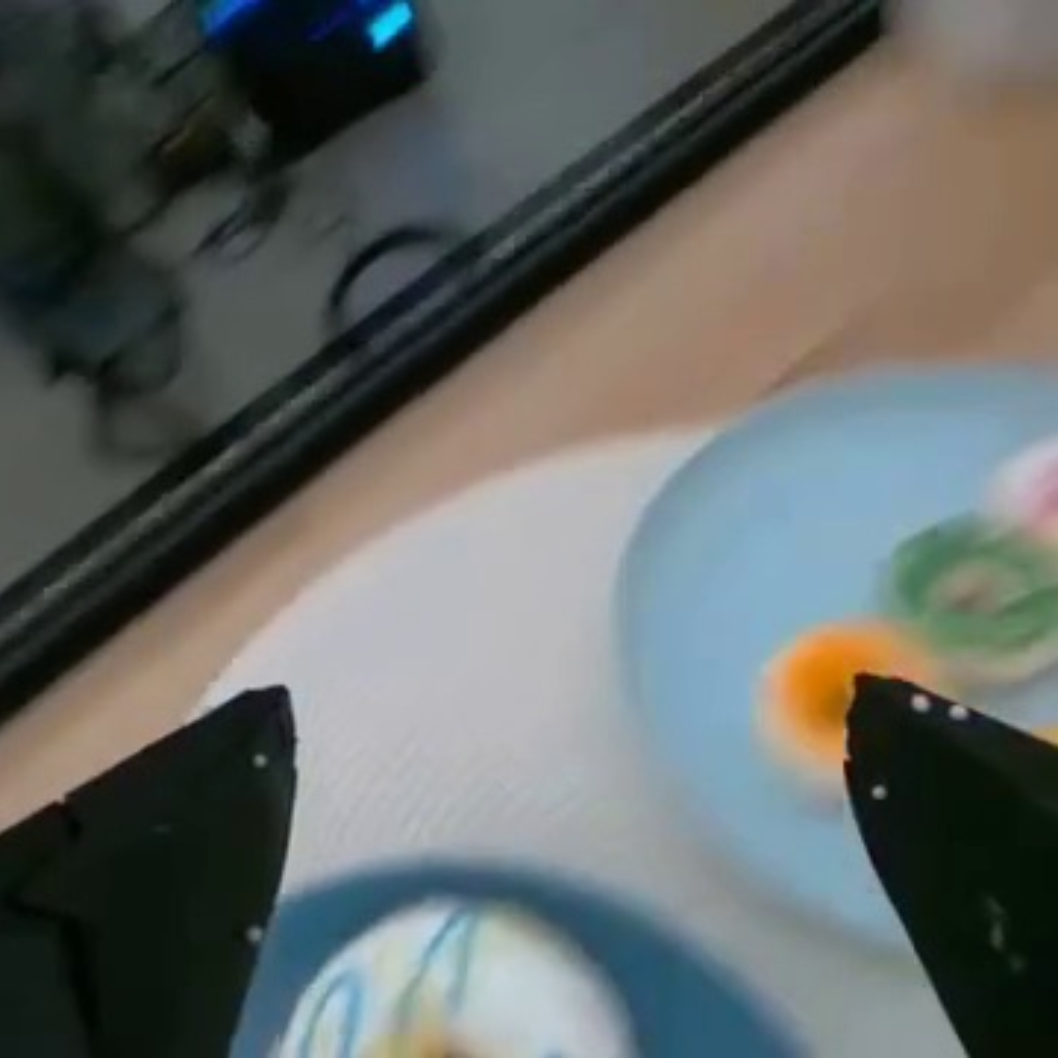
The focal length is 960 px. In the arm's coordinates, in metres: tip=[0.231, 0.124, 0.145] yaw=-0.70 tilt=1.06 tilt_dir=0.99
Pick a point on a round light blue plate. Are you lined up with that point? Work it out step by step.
Round light blue plate: at (692, 1012)
Spot straight below the gripper: (652, 1014)
Error right in the picture ≈ 0.009 m
Error up in the picture ≈ 0.000 m
Picture right, in the arm's axes = (cos(yaw), sin(yaw)) = (cos(-0.70), sin(-0.70)) = (0.765, -0.644)
Picture up, in the arm's axes = (-sin(yaw), cos(yaw)) = (0.644, 0.765)
Move = error right × picture right + error up × picture up = 0.009 × (0.765, -0.644) + 0.000 × (0.644, 0.765) = (0.007, -0.006) m
Goal = tip + move = (0.231, 0.124) + (0.007, -0.006) = (0.238, 0.118) m
Length of the move = √(0.007² + (-0.006)²) = 0.009 m
Lined up (within 0.02 m)? 0.009 < 0.02, so yes
